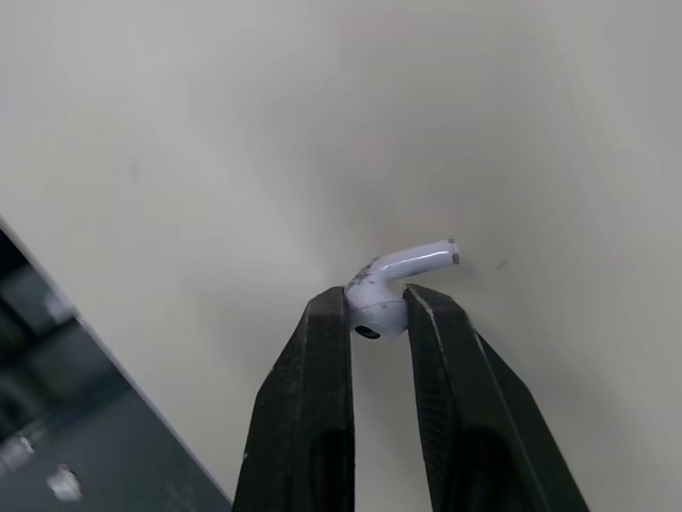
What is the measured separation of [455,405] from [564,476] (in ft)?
0.06

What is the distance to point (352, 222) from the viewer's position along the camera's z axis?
11.3 centimetres

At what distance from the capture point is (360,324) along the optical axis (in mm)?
93

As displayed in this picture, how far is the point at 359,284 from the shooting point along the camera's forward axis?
0.09 meters

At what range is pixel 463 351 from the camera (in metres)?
0.07

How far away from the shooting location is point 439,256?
0.10 meters

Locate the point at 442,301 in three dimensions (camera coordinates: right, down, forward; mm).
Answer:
(20, 9, 83)

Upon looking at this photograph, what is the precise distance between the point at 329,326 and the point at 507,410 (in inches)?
1.27

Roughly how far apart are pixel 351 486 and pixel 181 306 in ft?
0.26

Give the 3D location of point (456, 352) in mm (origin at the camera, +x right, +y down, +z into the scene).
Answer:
(19, 16, 69)

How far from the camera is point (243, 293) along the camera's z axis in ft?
0.39

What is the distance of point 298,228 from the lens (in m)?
0.11

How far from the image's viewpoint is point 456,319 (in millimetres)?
76

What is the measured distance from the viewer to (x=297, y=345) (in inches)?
2.90

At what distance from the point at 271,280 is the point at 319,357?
0.05 meters

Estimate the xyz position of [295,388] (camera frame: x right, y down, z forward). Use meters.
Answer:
(-0.008, 0.021, 0.066)

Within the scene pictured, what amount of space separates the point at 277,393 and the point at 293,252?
0.180ft
